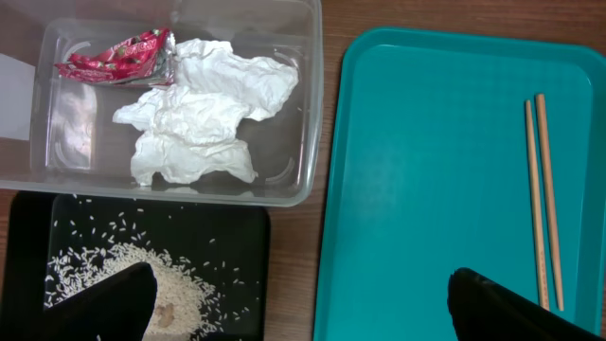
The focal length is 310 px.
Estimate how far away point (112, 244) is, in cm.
34.6
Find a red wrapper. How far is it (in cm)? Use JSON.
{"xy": [133, 64], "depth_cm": 31.8}
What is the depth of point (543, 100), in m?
0.347
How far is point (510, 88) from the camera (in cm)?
35.1
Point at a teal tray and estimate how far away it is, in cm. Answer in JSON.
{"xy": [428, 202], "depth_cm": 34.8}
